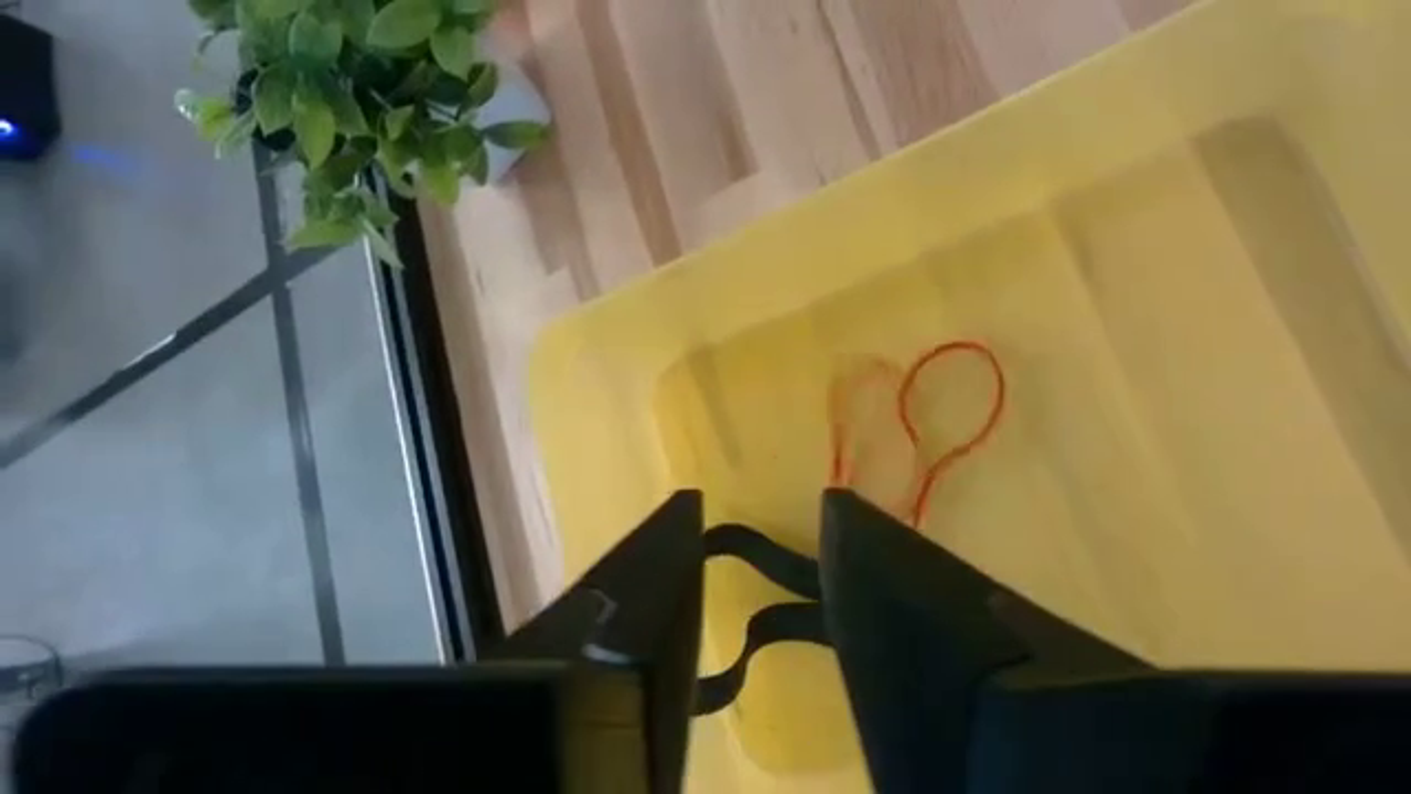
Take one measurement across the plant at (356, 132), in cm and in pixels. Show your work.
Real size ≈ 13.5 cm
Endpoints: (199, 132), (545, 132)
Size in pixels = 545 - 199 = 346 px
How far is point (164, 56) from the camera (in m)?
2.31
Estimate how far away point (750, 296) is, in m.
0.27
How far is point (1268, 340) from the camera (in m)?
0.21
